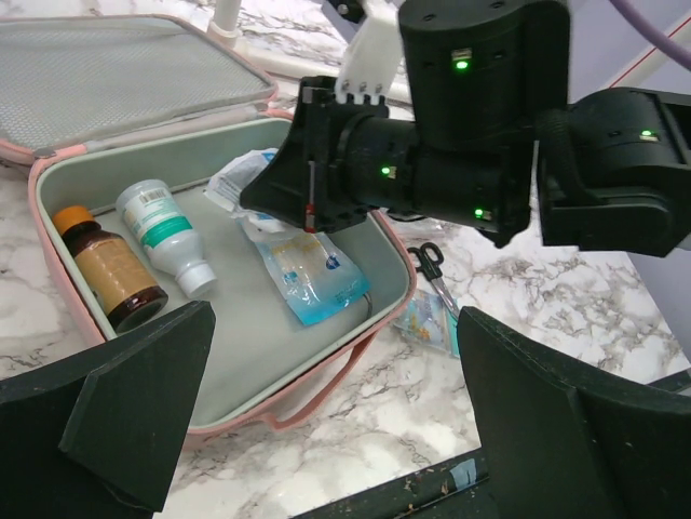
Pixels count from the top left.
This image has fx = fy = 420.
How long is the white bottle @ 147,208 physically? Measure in mm. Format: JSON
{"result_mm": 103}
I'm curious how wide the white bottle @ 147,208 is. Measure in mm. Format: JSON
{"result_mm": 41}
Say which is nearer to the lens: the white bottle @ 147,208 or the blue packet @ 320,281. Format: JSON
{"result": "white bottle"}
Could you figure out which of the teal packet @ 425,323 and the brown bottle @ 127,292 is farther away? Format: JSON
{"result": "teal packet"}
